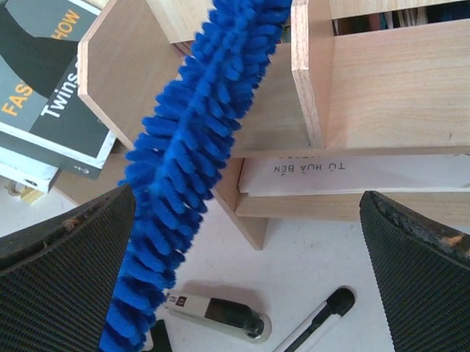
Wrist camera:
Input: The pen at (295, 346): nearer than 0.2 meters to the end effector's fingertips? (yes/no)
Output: No.
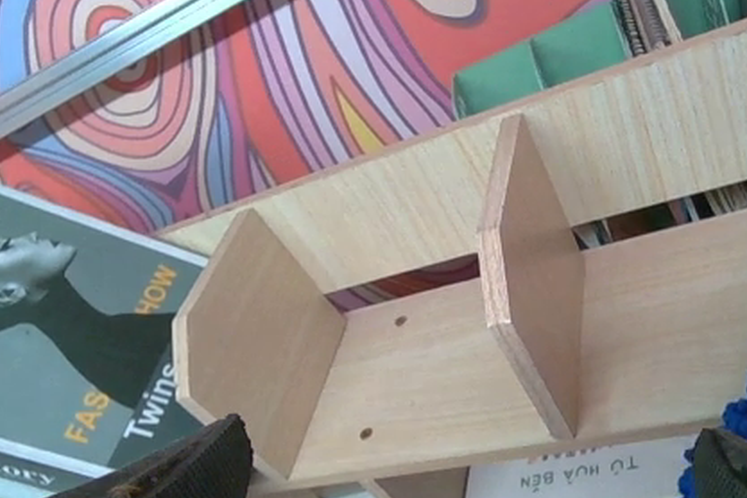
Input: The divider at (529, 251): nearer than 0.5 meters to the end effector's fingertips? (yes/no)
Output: Yes.
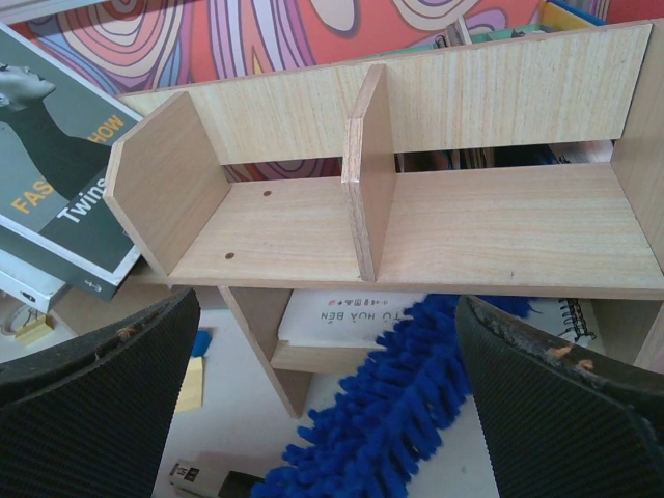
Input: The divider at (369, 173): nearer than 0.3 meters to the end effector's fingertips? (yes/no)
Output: Yes.
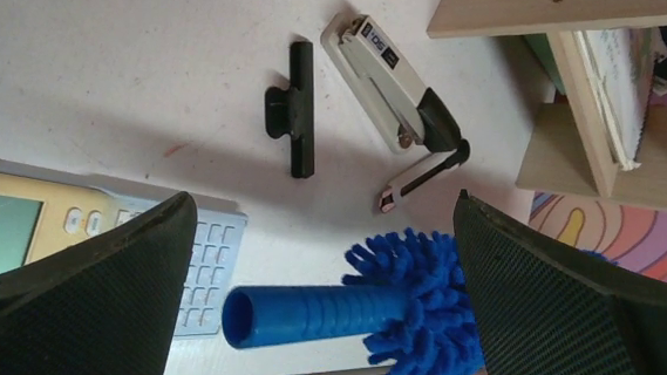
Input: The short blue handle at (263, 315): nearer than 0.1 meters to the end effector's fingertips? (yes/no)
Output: Yes.
